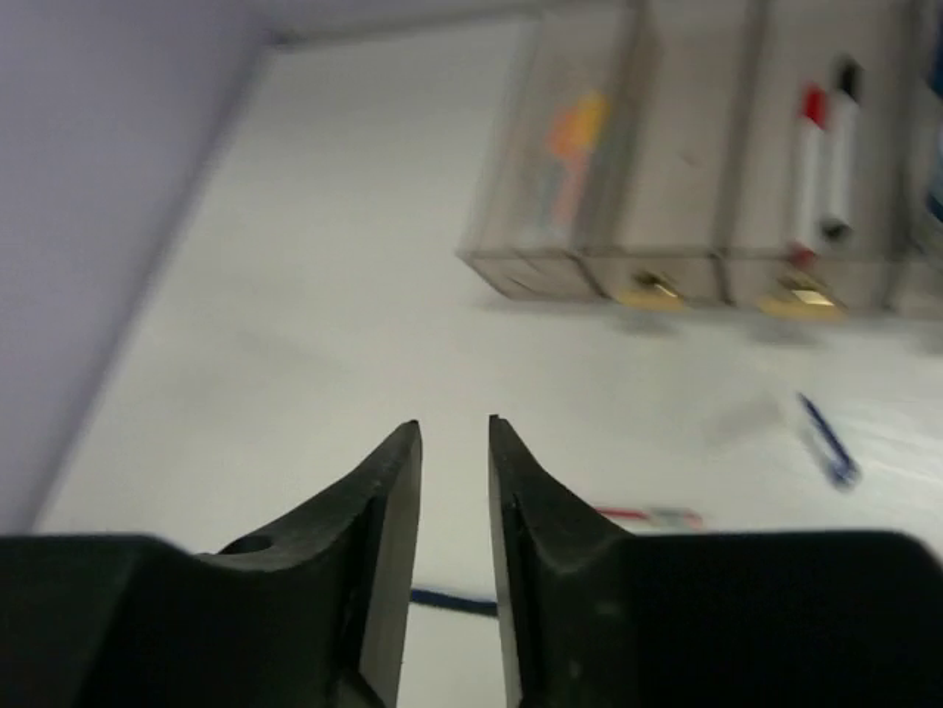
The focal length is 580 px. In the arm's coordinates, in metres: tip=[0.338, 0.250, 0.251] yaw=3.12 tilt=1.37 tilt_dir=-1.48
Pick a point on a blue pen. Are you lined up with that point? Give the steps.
Blue pen: pixel (843, 468)
Spot straight below the gripper: (656, 550)
Error right in the image ≈ 0.100 m
Error up in the image ≈ 0.032 m
Image right, in the arm's axes = (cos(yaw), sin(yaw)) = (cos(3.12), sin(3.12)) = (-1.000, 0.022)
Image up, in the arm's axes = (-sin(yaw), cos(yaw)) = (-0.022, -1.000)
Move = error right × image right + error up × image up = 0.100 × (-1.000, 0.022) + 0.032 × (-0.022, -1.000) = (-0.101, -0.030) m
Target = tip + move = (0.338, 0.250) + (-0.101, -0.030) = (0.237, 0.220) m
Distance to move = √((-0.101)² + (-0.030)²) = 0.105 m
Lined up (within 0.02 m)? 0.105 ≥ 0.02, so no
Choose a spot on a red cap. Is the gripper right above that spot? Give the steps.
Red cap: pixel (814, 106)
Spot straight below the gripper: (656, 550)
Error right in the image ≈ 0.141 m
Error up in the image ≈ 0.253 m
Image right, in the arm's axes = (cos(yaw), sin(yaw)) = (cos(3.12), sin(3.12)) = (-1.000, 0.022)
Image up, in the arm's axes = (-sin(yaw), cos(yaw)) = (-0.022, -1.000)
Move = error right × image right + error up × image up = 0.141 × (-1.000, 0.022) + 0.253 × (-0.022, -1.000) = (-0.147, -0.250) m
Target = tip + move = (0.338, 0.250) + (-0.147, -0.250) = (0.191, 0.000) m
Distance to move = √((-0.147)² + (-0.250)²) = 0.290 m
Lined up (within 0.02 m)? 0.290 ≥ 0.02, so no
